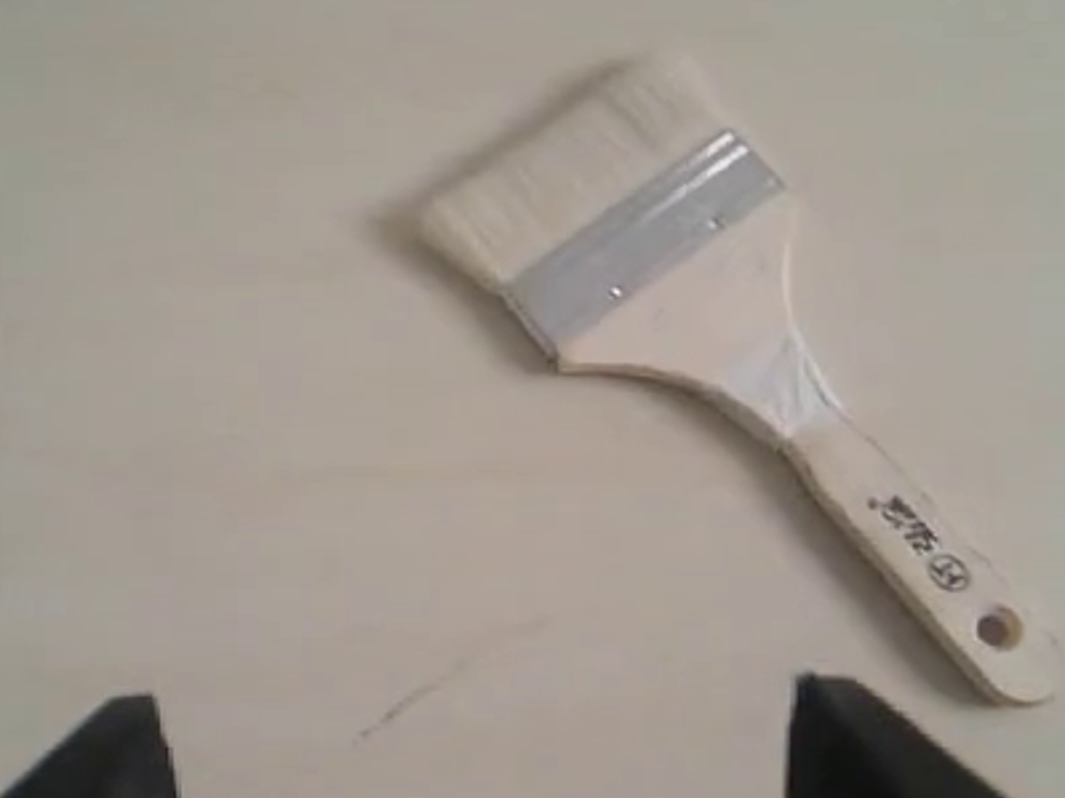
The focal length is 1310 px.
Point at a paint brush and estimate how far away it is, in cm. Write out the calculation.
Pixel: (714, 332)
Edges: (530, 128), (1027, 604)
Span in pixels = sqrt((1027 - 530)**2 + (604 - 128)**2) = 688 px
Actual span ~ 21.5 cm
Distance from the camera = focal length * actual span / span in pixels = 1310 * 21.5 / 688 = 40.9 cm
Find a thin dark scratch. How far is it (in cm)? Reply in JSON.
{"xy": [433, 687], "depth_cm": 38.8}
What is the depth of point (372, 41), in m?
0.46
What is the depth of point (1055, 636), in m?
0.39
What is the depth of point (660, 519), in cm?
40.0
